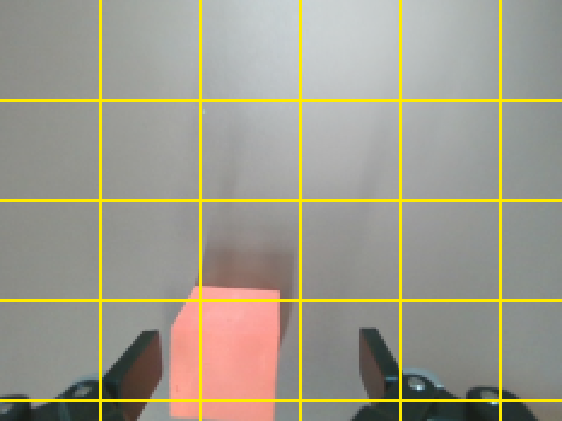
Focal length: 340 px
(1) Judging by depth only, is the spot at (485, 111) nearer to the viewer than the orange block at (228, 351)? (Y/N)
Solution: N
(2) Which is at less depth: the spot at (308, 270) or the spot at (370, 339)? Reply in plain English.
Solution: The nearer one is the spot at (370, 339).
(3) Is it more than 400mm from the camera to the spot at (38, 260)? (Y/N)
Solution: N
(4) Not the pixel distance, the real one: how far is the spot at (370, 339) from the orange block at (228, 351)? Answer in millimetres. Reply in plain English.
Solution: Estimated: 87mm.
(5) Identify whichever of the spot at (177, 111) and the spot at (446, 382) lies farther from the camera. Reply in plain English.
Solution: Looks like the spot at (446, 382).
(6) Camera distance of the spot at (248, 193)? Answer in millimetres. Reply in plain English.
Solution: Roughly 234mm from the viewpoint.
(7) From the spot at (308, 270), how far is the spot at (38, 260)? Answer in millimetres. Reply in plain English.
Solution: Around 195mm, point to point.
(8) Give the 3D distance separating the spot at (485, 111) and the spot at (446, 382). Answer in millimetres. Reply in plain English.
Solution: ~205mm
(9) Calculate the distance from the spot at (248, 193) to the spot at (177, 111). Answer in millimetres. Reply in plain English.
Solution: The distance is about 72mm.
